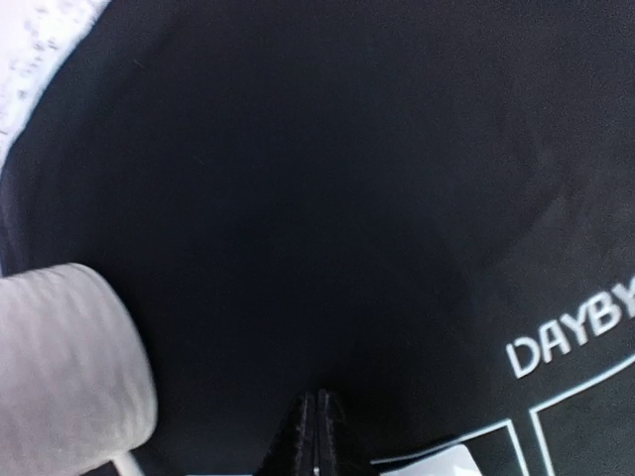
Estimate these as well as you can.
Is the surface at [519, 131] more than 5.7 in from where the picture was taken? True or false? false
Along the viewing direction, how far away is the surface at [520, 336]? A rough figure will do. 3 in
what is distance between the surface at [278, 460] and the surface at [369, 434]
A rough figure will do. 2 in
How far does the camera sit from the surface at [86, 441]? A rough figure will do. 4 in
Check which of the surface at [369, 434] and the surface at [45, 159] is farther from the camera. the surface at [45, 159]
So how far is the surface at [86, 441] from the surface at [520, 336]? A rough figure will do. 6 in
